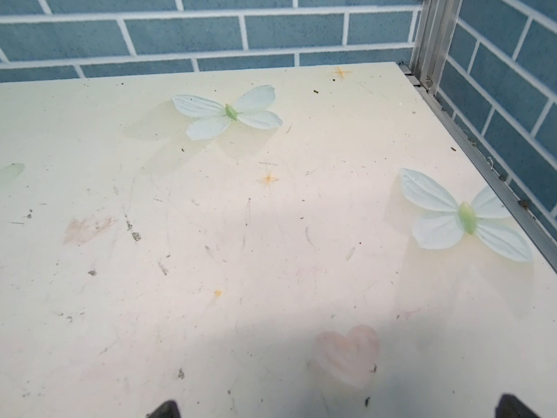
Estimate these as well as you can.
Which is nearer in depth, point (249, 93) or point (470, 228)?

point (470, 228)

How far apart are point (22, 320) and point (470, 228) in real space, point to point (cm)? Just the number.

29.7

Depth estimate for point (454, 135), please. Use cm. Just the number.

32.4

